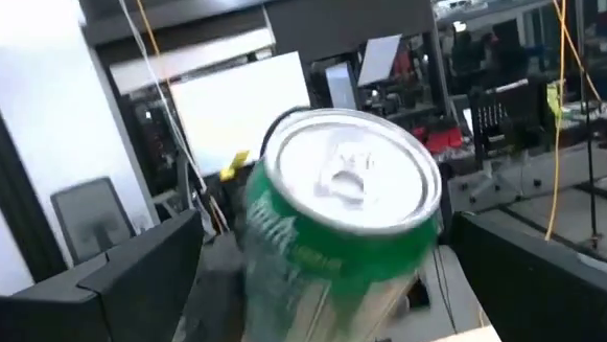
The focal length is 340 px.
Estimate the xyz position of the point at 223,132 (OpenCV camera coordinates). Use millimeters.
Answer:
(-736, -355, 3093)

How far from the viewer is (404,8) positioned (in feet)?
10.37

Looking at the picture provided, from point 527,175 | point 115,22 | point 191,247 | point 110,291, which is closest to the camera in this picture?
point 110,291

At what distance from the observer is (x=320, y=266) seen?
4.03 inches

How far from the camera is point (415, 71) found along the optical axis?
3.32 meters

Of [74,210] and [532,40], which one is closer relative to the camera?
[74,210]

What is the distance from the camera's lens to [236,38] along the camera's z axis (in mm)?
3070

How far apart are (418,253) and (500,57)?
4021 millimetres

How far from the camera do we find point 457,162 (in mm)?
2315

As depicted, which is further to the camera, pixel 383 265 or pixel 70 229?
pixel 70 229

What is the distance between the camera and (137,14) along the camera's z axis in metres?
2.93

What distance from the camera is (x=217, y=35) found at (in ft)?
10.02

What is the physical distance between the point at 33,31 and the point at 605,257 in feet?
14.45

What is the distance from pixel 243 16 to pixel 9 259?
2598mm

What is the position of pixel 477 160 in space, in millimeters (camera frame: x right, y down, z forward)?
(1115, -67, 2156)

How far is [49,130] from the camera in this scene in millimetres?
2751

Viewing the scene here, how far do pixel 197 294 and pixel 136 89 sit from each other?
134.34 inches

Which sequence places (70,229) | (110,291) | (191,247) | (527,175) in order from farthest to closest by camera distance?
1. (527,175)
2. (70,229)
3. (191,247)
4. (110,291)

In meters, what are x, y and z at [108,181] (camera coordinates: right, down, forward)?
(-1.628, 0.086, 2.801)

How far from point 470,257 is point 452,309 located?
2.27 m

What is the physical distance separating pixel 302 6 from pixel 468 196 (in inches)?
94.64

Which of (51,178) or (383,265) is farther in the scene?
(51,178)

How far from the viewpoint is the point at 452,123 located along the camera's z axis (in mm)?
2585
